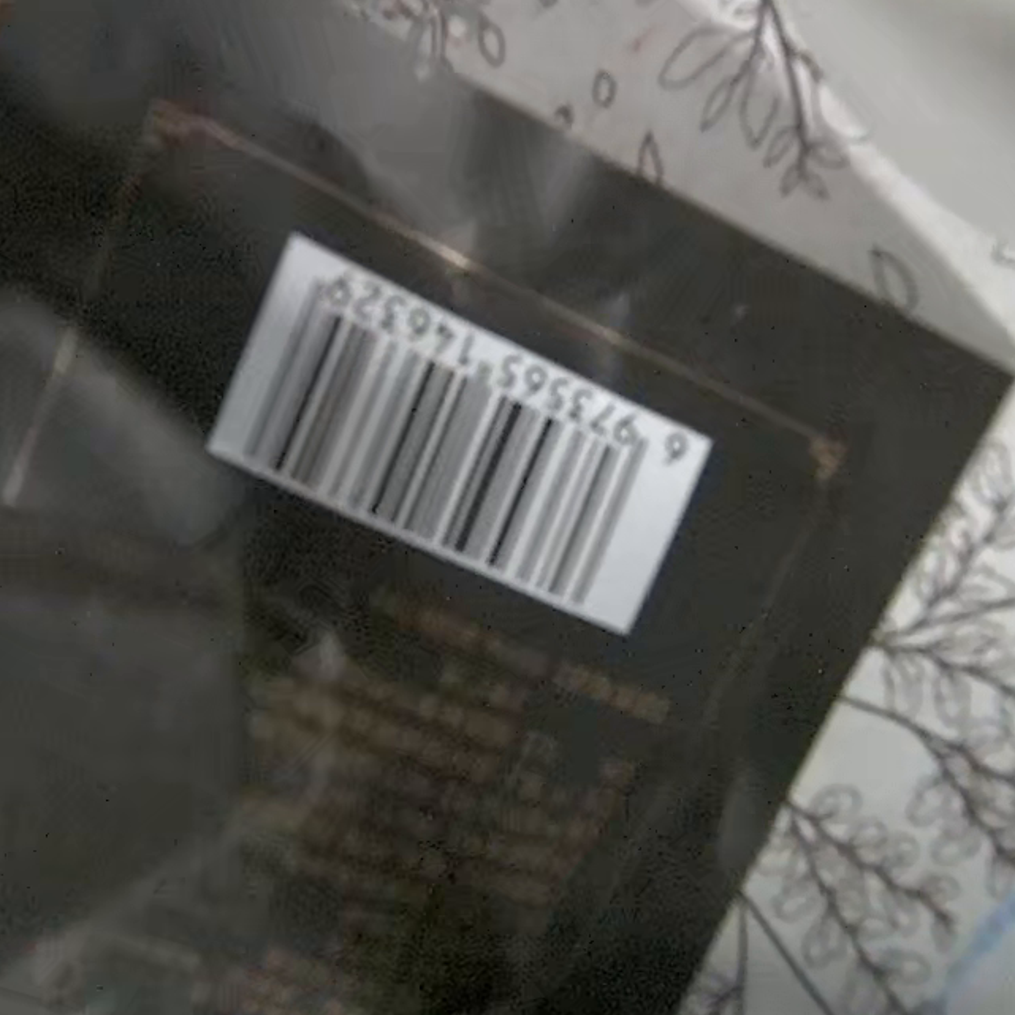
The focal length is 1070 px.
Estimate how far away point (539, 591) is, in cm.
8.1
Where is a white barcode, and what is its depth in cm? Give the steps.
Pixel: (385, 409)
Edge pixels: (247, 340), (671, 539)
Apparent size = √((671 - 247)² + (539 - 340)²) = 468 px
Actual size ≈ 3.5 cm
Distance from the camera = focal length · actual size / apparent size = 1070 · 3.5 / 468 = 8.0 cm
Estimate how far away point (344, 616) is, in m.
0.080
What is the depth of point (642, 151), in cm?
10.1
